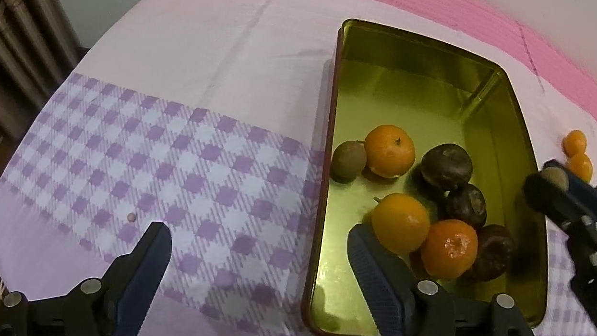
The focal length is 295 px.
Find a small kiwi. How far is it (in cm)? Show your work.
Position in the image: (348, 158)
Opposite edges: (331, 160), (366, 164)
Apparent span = √((366 − 331)² + (164 − 160)²) = 35 px
Actual span ≈ 2.4 cm
Depth = focal length × actual span ÷ apparent span = 295 × 2.4 ÷ 35 = 20.2 cm
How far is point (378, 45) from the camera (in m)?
0.237
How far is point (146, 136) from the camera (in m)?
0.222
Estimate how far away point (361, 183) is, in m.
0.200
